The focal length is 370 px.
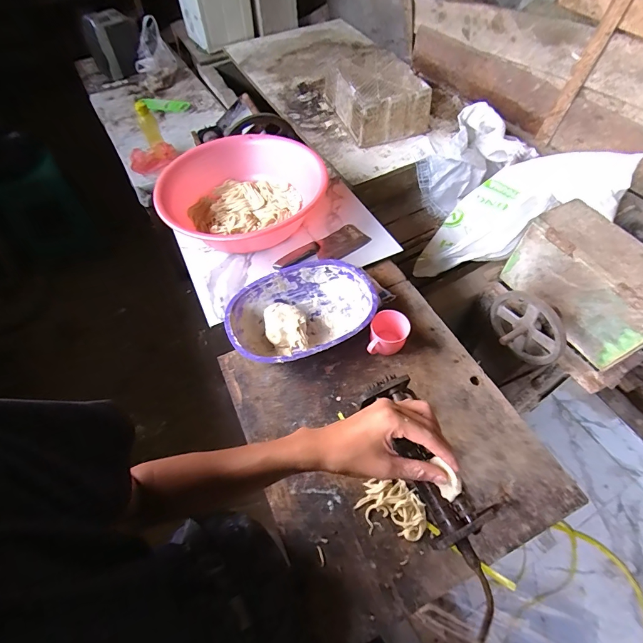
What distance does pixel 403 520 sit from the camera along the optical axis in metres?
0.583

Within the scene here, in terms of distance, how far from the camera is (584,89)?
1388 mm

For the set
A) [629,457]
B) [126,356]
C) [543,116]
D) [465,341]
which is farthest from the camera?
[126,356]

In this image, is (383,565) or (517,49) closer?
(383,565)

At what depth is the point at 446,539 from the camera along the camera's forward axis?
1.207 ft

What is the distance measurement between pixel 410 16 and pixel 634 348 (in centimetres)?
192.8

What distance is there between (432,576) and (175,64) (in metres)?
2.470

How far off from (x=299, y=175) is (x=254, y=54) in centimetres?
170.5

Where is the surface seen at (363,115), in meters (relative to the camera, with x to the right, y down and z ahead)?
(0.172, -0.836, 1.493)

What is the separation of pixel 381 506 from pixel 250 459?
0.307 metres

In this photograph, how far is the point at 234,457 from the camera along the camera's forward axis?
0.401 metres

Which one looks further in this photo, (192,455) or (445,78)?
(445,78)

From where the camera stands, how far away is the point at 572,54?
1.358m

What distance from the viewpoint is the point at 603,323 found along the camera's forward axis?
84.8cm

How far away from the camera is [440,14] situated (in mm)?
1746

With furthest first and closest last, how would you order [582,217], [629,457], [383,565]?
[629,457], [582,217], [383,565]

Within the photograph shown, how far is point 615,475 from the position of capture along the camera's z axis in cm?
138.7

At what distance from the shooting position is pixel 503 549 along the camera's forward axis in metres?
0.562

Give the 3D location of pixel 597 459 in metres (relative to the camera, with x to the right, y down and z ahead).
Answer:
(1.066, 0.534, 1.419)

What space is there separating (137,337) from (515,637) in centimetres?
190.3

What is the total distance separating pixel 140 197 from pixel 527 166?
1.520m

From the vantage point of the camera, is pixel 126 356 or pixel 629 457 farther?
pixel 126 356

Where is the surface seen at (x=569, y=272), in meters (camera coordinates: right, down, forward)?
(0.587, -0.116, 0.868)
